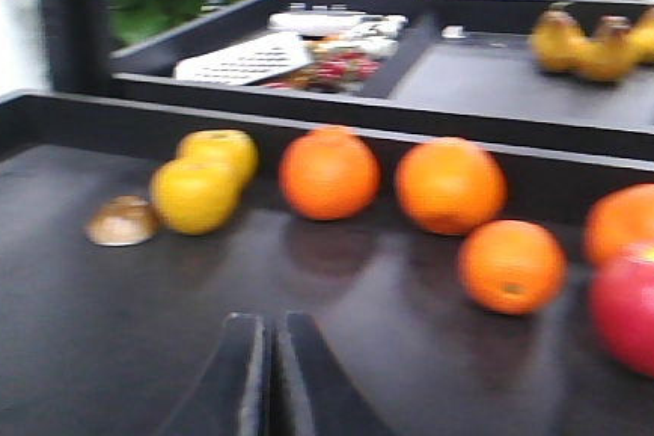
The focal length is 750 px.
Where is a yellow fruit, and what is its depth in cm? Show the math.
Pixel: (195, 192)
Endpoints: (151, 196), (238, 196)
Apparent span = 238 - 151 = 87 px
True span: about 8.7 cm
Depth = focal length * true span / apparent span = 750 * 8.7 / 87 = 75.0 cm
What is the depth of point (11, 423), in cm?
49.5
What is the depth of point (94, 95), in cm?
101.8
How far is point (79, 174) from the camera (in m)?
0.891
